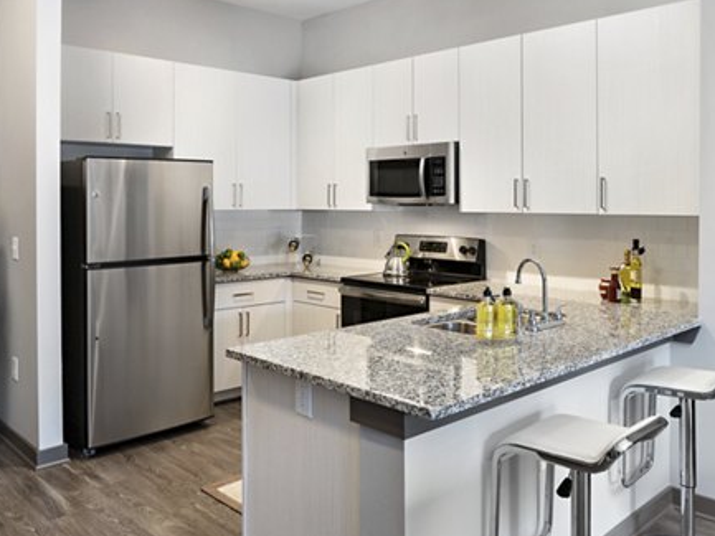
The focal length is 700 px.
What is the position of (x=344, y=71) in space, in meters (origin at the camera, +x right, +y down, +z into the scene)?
(-0.10, -1.41, 5.08)

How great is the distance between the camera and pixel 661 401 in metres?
3.20

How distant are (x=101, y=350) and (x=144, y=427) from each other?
0.54 meters

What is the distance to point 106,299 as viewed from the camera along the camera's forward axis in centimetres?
374

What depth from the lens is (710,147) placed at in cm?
307

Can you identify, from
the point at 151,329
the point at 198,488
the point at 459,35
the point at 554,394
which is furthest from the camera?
the point at 459,35

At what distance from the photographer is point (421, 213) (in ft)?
16.2

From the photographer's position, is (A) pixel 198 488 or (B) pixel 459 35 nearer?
(A) pixel 198 488

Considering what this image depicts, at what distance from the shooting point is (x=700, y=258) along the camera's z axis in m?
3.11

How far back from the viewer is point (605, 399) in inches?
109

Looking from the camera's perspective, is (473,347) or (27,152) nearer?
(473,347)

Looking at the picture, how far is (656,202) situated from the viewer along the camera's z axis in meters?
3.42

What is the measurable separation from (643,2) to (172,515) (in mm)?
3553

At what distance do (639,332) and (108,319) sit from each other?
104 inches

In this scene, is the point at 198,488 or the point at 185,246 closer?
the point at 198,488

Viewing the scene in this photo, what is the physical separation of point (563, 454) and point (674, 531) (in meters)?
1.49

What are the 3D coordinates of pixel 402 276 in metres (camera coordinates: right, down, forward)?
(0.30, 0.06, 4.70)

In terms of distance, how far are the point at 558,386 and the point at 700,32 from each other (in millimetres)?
1719

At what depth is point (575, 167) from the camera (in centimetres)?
371

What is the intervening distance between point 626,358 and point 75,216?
2810 millimetres

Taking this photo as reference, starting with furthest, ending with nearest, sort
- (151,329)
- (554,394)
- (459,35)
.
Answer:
1. (459,35)
2. (151,329)
3. (554,394)

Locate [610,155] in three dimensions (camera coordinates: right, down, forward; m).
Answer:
(1.26, -0.56, 3.57)

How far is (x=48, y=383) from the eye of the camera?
363cm
